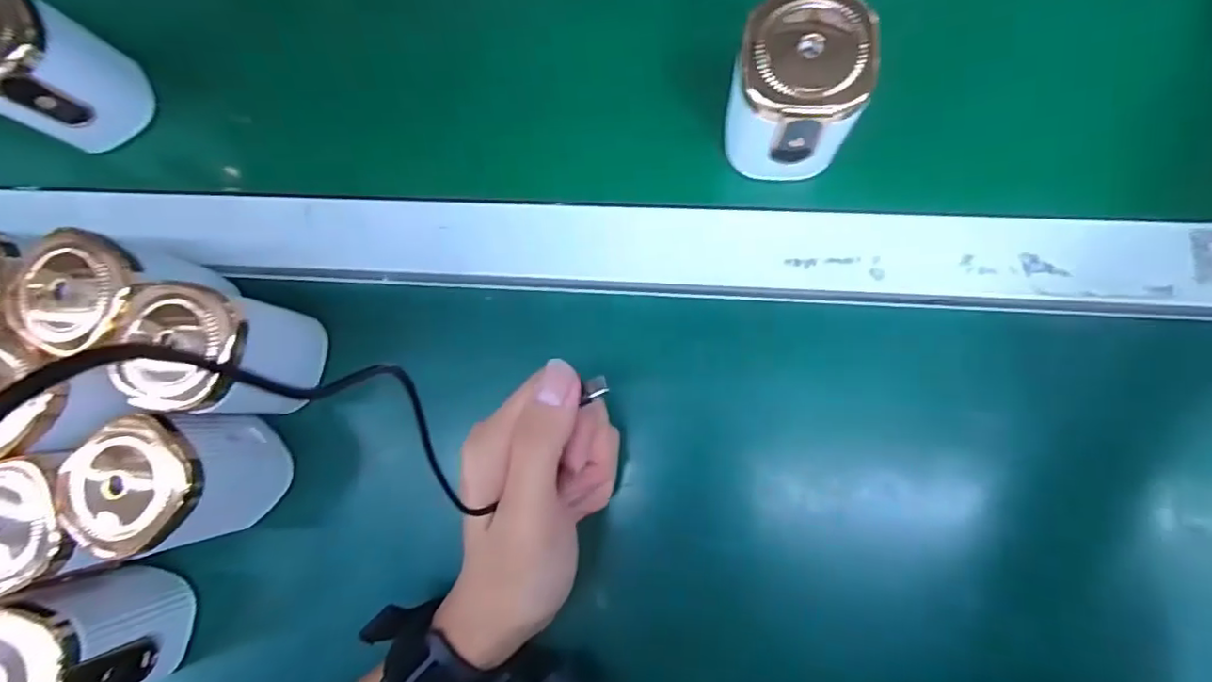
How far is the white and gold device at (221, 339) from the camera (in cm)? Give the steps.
Opposite edges: (111, 338), (327, 359)
Actual size ≈ 10.4 cm
Size in pixels = √((327 − 111)² + (359 − 338)²) = 217 px
Focal length ≈ 610 px
Depth = focal length × actual size ÷ size in pixels = 610 × 10.4 ÷ 217 = 29.2 cm
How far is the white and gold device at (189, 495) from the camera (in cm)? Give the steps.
Opposite edges: (56, 514), (290, 453)
Actual size ≈ 11.5 cm
Size in pixels = √((290 − 56)² + (514 − 453)²) = 242 px
Depth = focal length × actual size ÷ size in pixels = 610 × 11.5 ÷ 242 = 29.0 cm
